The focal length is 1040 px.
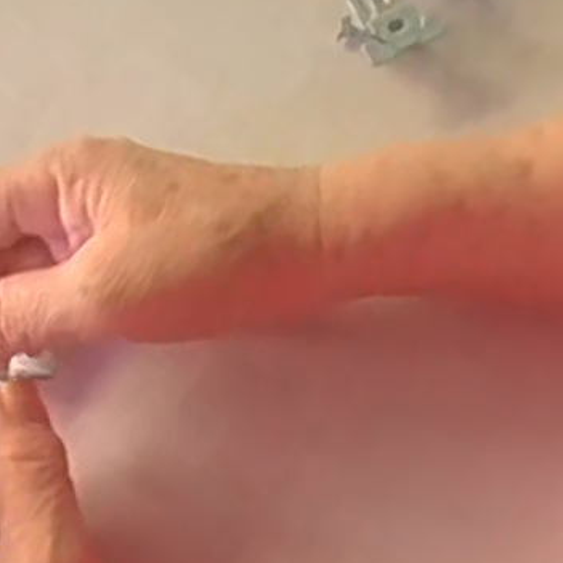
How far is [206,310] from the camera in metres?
0.314

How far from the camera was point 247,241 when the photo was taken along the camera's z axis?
12.12 inches

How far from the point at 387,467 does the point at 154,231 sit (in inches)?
4.95

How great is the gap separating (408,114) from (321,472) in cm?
14.2

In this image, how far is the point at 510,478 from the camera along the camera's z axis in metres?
0.366

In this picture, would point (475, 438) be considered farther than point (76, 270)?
Yes

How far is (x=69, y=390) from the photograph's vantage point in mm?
398

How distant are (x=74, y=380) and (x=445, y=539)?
149mm

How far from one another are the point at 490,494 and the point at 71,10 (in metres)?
0.255

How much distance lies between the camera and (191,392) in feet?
1.266

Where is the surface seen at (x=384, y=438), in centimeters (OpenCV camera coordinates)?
(3.7, 5.6, 37.3)

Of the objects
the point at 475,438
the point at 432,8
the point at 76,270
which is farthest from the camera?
the point at 432,8

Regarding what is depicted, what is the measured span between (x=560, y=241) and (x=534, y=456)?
86 millimetres

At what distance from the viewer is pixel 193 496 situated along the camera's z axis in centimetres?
37.5

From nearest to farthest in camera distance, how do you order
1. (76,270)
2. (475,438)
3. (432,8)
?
(76,270) → (475,438) → (432,8)

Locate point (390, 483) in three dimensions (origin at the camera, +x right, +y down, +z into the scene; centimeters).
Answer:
(3.9, 7.1, 37.0)

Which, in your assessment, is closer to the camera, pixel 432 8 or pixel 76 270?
pixel 76 270

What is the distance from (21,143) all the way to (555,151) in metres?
0.214

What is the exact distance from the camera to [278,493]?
372 mm

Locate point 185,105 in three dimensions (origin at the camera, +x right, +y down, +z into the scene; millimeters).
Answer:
(-38, -71, 418)

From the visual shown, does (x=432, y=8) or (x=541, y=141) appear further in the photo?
(x=432, y=8)

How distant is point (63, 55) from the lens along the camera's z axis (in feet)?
1.409

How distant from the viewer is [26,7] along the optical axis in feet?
1.433
